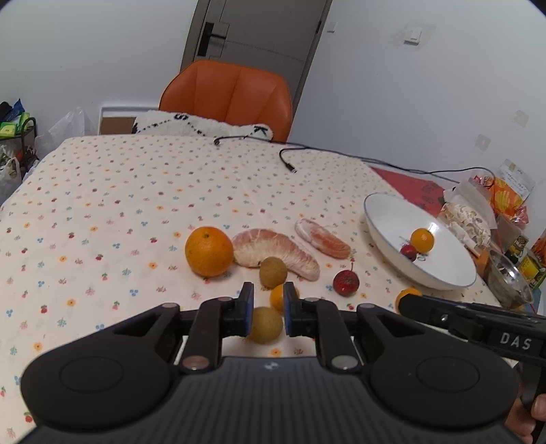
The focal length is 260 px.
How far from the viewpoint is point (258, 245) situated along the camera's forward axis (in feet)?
0.778

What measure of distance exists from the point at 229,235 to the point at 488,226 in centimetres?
53.2

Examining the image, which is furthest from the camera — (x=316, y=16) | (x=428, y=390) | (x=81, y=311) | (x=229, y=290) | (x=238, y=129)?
(x=316, y=16)

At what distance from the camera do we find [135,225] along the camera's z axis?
232mm

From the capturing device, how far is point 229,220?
282 millimetres

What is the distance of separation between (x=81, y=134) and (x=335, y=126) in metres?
1.484

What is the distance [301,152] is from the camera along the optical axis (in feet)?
1.845

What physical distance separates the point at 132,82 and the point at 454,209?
169.4cm

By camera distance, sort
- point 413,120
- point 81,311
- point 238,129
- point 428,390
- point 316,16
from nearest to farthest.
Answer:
point 428,390 < point 81,311 < point 238,129 < point 413,120 < point 316,16

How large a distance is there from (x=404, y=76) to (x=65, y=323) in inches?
53.48

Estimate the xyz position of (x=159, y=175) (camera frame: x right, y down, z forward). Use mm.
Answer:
(-155, -73, 320)

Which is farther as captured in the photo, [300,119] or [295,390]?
[300,119]

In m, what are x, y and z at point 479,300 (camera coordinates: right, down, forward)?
(0.327, 0.113, 0.289)

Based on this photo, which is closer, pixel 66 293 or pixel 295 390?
pixel 295 390

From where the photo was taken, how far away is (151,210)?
25.7 cm

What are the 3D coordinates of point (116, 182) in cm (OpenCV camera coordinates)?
(-20.0, -5.9, 27.9)

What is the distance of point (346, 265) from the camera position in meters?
0.274

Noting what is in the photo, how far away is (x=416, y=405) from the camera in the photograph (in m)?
0.039

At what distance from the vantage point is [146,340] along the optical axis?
6.6 cm

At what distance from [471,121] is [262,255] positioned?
989 mm

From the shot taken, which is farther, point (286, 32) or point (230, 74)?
point (286, 32)

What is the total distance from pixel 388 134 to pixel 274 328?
1180 mm

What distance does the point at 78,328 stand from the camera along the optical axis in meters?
0.131
